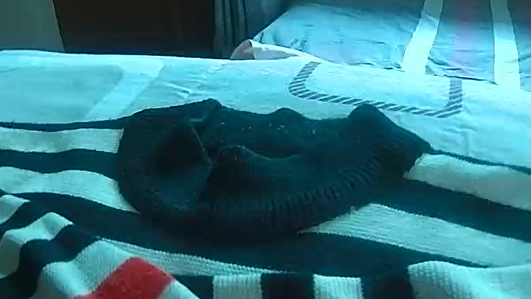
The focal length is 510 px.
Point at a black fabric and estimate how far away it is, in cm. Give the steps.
Location: (205, 168)
Endpoints: (115, 167), (402, 175)
Size in pixels = sqrt((402 - 115)^2 + (175 - 167)^2) = 287 px
Real size ≈ 14.4 cm
Depth = focal length * real size / size in pixels = 510 * 14.4 / 287 = 25.6 cm
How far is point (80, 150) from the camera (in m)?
0.282
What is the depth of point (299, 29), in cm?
123.6
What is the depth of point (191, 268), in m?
0.202
